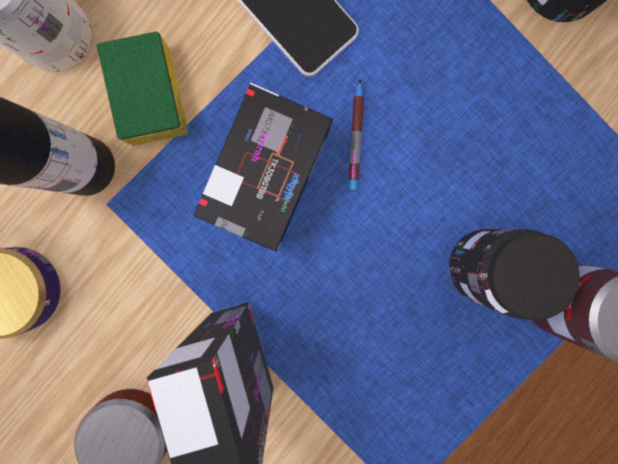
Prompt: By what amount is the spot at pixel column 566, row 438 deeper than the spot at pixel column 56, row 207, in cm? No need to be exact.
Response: 77cm

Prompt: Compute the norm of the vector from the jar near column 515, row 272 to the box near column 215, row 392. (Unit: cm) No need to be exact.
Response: 25cm

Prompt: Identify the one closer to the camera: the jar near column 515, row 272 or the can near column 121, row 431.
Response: the jar

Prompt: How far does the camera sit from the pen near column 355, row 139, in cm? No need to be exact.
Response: 44cm

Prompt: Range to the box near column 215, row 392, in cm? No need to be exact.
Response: 25cm

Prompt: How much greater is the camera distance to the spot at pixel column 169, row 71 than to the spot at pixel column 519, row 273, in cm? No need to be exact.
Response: 7cm

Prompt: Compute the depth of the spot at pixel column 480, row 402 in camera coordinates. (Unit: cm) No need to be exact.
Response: 45cm

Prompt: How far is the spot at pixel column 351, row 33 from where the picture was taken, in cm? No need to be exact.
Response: 44cm

